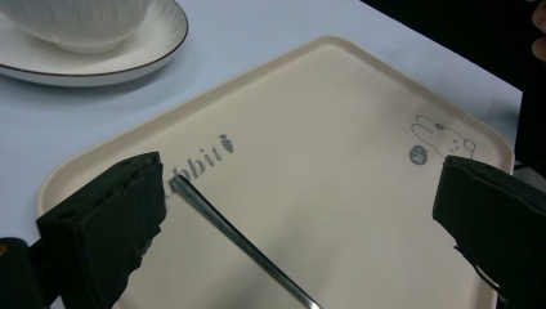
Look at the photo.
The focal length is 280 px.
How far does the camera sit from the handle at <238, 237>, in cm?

The handle at <238, 237> appears at a camera distance of 18.1 cm.

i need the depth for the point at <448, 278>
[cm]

The point at <448, 278> appears at a camera distance of 20.2 cm.

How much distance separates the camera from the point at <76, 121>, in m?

From the lens, the point at <76, 121> is about 0.208 m away.

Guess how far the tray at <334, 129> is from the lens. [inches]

From where the picture was taken, the tray at <334, 129> is about 10.8 in away.

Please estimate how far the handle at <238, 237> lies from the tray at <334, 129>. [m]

The distance from the handle at <238, 237> to the tray at <334, 129> is 0.148 m.

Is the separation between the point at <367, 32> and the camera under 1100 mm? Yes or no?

yes

